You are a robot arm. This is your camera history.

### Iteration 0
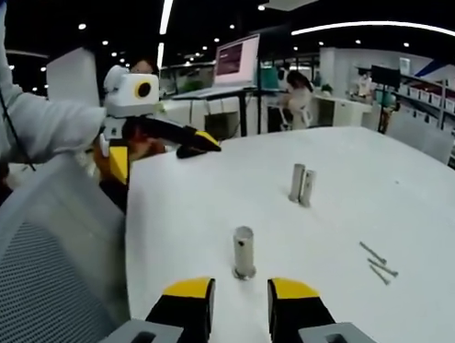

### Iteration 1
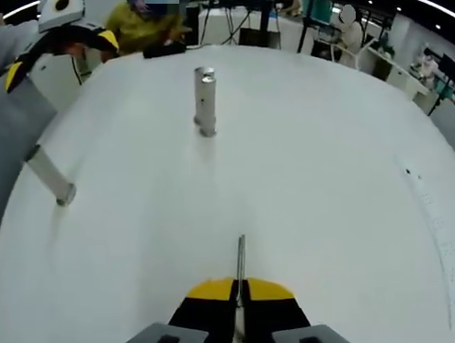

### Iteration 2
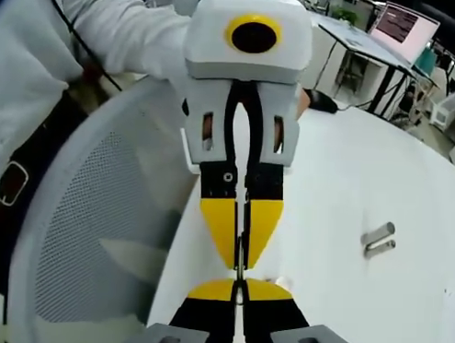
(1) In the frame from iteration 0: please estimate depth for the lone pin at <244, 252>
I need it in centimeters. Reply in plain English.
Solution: The distance between the lens and the lone pin at <244, 252> is 17.5 centimetres.
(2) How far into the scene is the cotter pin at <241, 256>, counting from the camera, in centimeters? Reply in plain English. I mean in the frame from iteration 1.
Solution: Measured from the camera, the cotter pin at <241, 256> is 12.7 centimetres away.
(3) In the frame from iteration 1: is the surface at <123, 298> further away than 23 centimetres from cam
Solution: no
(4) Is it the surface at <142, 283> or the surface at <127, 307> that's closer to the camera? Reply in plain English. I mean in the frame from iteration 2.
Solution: Between the surface at <142, 283> and the surface at <127, 307>, the lens is nearest to the surface at <127, 307>.
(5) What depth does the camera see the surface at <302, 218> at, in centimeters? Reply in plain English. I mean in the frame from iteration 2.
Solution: From the lens, the surface at <302, 218> is about 26.6 centimetres away.
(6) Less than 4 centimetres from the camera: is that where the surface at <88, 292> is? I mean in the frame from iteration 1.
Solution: no
